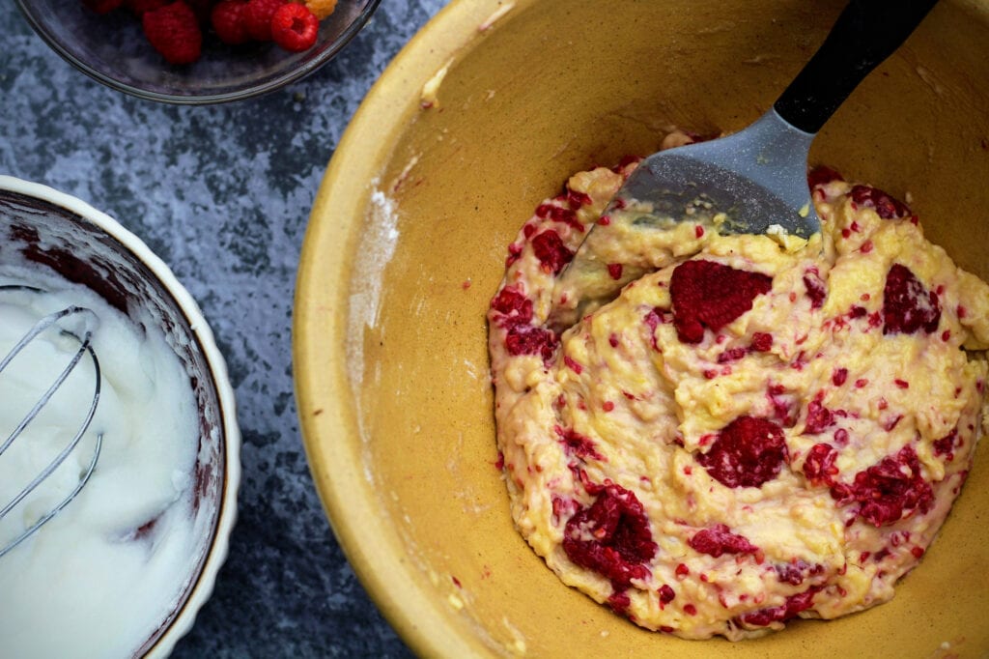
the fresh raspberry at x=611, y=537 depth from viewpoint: 36.7 cm
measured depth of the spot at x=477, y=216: 38.1 cm
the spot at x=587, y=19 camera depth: 35.9 cm
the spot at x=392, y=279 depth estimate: 36.0 cm
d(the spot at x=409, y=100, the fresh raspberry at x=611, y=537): 12.0 cm
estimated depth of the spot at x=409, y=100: 34.2 cm
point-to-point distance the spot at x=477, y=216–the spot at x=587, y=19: 5.9 cm
